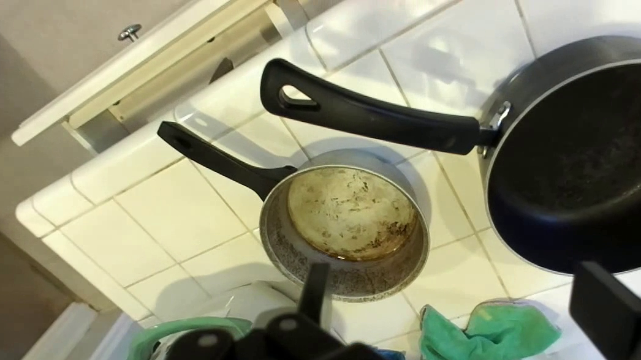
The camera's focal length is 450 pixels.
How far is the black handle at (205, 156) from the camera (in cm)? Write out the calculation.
Real size ≈ 10.6 cm
Edges: (164, 141), (277, 183)
Apparent size = √((277 - 164)² + (183 - 141)²) = 121 px
Depth = focal length × real size / apparent size = 450 × 10.6 / 121 = 39.4 cm
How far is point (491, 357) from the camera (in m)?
0.563
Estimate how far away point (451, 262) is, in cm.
51.5
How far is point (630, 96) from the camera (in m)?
0.380
